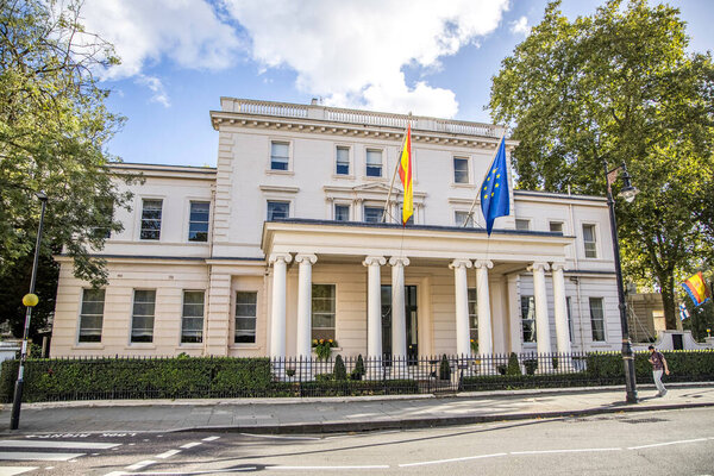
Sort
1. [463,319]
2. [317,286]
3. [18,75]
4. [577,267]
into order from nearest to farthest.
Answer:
[18,75], [463,319], [317,286], [577,267]

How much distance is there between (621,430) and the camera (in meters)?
9.92

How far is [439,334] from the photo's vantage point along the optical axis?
22.4 meters

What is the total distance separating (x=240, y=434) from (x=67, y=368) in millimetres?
7328

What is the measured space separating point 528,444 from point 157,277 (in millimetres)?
18863

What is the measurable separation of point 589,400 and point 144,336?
62.6 feet

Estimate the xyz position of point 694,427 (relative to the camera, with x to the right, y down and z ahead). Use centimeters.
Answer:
(737, 415, 992)

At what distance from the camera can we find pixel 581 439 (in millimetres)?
8930

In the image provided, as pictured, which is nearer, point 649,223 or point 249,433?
point 249,433

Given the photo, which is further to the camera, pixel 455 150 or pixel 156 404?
pixel 455 150

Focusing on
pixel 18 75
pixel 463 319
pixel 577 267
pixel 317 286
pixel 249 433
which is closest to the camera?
pixel 249 433

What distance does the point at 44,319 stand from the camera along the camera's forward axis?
26.6 m

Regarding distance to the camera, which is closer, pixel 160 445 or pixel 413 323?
pixel 160 445

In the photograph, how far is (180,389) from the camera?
14.5 m

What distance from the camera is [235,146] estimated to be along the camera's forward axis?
74.8ft

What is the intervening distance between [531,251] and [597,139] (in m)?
17.6

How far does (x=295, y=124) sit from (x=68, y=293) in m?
13.5

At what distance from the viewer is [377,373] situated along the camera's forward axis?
17156 millimetres

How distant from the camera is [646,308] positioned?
38656 millimetres

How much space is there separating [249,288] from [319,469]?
16135 mm

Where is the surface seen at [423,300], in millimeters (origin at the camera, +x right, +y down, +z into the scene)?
(3356, 3174, 23062)

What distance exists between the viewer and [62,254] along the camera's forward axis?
2088 centimetres

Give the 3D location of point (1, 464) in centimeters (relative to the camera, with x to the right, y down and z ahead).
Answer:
(-582, 371, 744)
